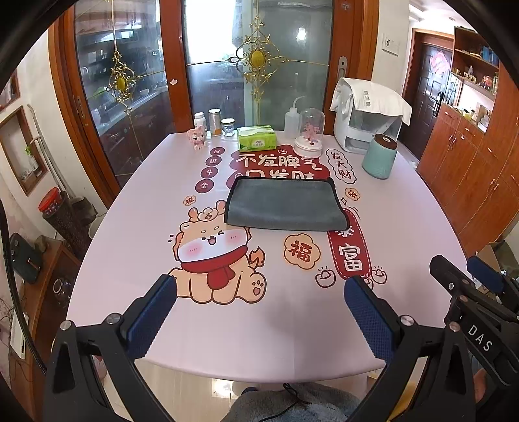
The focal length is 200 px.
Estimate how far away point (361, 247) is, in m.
0.43
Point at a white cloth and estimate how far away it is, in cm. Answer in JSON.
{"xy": [378, 98], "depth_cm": 52.1}
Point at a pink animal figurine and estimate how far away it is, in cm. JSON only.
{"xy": [197, 138], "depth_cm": 68.4}
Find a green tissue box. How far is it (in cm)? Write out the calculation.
Pixel: (257, 139)
Edges: (237, 140), (276, 136)
Apparent size = √((276 - 237)² + (140 - 136)²) = 39 px
Physical size ≈ 13.6 cm
Depth = focal length × physical size / apparent size = 200 × 13.6 / 39 = 69.7 cm
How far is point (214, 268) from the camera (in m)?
0.39
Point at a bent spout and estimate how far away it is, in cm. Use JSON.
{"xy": [295, 102], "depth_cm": 68.8}
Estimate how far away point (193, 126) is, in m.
0.83
